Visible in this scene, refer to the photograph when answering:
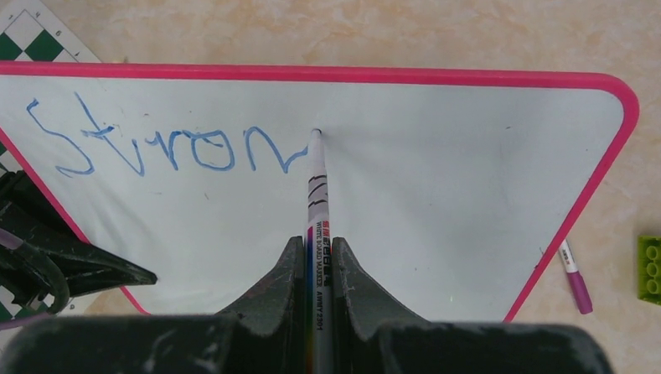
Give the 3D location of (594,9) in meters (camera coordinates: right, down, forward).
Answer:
(0.281, -0.189, 0.382)

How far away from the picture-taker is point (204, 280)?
30.7cm

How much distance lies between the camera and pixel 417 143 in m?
0.18

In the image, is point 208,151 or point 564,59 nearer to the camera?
point 208,151

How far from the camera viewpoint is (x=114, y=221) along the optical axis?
26.8 centimetres

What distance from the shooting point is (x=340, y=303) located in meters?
0.08

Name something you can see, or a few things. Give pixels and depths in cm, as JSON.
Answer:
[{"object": "white marker", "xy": [317, 183], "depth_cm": 15.5}, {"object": "purple marker", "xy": [575, 274], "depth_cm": 35.1}, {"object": "whiteboard", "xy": [463, 191], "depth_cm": 20.2}]

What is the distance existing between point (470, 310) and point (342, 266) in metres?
0.22

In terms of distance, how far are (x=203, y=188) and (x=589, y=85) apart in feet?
0.69

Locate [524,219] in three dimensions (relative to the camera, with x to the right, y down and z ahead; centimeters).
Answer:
(11.4, 1.9, 20.9)

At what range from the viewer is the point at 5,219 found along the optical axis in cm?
25.4

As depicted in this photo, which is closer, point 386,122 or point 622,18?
point 386,122

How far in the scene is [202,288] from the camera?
1.044ft

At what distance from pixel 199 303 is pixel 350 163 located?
22.8 cm

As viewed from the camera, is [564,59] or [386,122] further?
[564,59]

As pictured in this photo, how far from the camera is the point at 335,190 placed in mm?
214

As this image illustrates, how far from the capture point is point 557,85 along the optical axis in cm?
15.4

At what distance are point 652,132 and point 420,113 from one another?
34.5 cm
